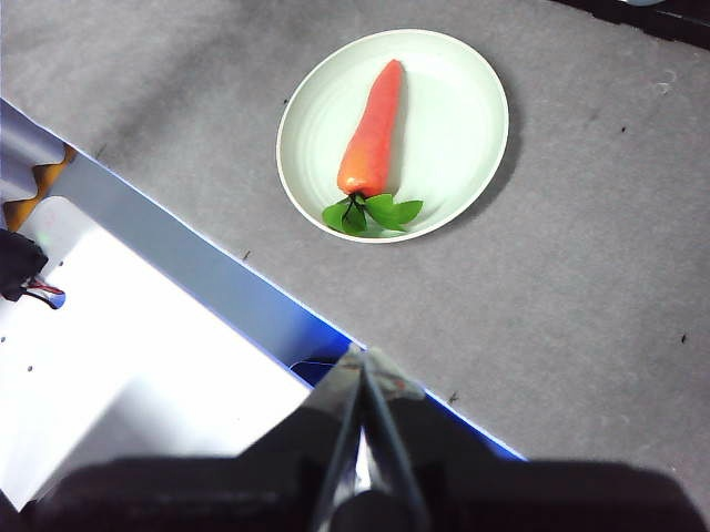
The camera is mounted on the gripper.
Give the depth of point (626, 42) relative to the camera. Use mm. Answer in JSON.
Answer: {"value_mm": 412}
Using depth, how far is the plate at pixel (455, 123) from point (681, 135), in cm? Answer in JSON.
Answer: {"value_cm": 17.1}
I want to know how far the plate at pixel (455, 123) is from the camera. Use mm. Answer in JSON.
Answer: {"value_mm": 432}
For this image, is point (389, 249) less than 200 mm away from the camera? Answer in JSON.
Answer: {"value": false}
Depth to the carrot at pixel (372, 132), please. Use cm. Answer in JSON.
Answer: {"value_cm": 41.9}
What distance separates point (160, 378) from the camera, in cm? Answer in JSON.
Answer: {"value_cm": 43.4}
